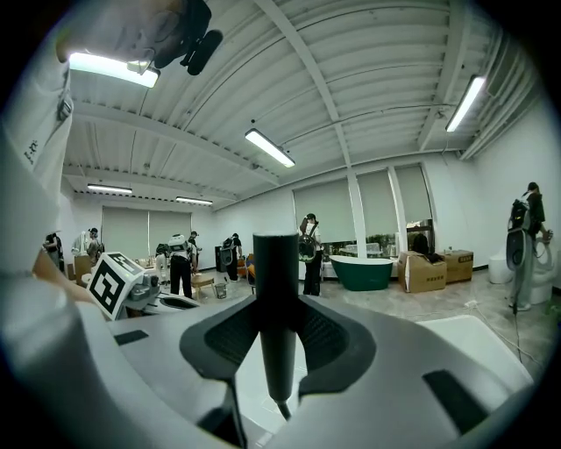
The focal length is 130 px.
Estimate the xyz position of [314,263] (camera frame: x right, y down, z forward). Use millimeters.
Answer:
(540, 552, 2079)

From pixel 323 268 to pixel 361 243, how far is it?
107.2 centimetres

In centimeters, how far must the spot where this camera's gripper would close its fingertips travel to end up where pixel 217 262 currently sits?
511.7

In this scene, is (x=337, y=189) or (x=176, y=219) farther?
(x=176, y=219)

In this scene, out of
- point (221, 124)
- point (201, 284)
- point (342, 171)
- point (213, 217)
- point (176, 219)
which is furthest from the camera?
point (213, 217)

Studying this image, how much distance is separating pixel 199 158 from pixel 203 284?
2.355 m

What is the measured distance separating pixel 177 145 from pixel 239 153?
43.63 inches

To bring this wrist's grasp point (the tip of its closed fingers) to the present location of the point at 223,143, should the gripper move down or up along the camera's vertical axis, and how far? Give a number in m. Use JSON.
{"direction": "up", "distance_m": 1.492}

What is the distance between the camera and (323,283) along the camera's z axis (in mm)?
2806

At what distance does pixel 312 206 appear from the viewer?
11.055 ft

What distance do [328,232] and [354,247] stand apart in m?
0.726

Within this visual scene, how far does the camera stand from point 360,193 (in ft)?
9.053

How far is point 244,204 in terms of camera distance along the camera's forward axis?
14.451 ft

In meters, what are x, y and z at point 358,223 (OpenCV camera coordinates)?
(1.752, -0.146, 2.762)

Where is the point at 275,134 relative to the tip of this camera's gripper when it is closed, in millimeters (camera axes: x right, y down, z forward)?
(-79, -1582, 1754)

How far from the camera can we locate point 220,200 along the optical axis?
4.610 meters

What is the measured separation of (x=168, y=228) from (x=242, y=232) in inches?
106.70

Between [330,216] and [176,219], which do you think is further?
[176,219]

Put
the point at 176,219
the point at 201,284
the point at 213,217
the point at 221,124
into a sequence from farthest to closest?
the point at 213,217, the point at 176,219, the point at 201,284, the point at 221,124

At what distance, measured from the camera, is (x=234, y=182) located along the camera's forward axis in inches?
135.37

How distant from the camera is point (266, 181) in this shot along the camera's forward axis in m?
3.688

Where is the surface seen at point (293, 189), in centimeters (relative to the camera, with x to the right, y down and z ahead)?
(33.8, -110.1, 356.6)

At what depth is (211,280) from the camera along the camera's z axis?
88.11 inches

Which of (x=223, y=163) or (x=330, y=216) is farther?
(x=330, y=216)

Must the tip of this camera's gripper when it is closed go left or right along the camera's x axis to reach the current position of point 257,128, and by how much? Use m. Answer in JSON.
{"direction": "left", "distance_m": 0.348}

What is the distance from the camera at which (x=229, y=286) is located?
298.4cm

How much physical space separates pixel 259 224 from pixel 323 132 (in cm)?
302.1
